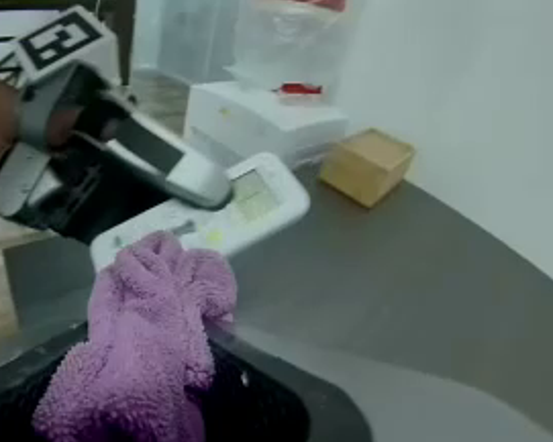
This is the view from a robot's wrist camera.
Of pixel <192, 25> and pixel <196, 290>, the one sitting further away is pixel <192, 25>.
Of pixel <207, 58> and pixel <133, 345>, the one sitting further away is pixel <207, 58>.
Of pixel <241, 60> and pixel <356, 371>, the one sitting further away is pixel <241, 60>.
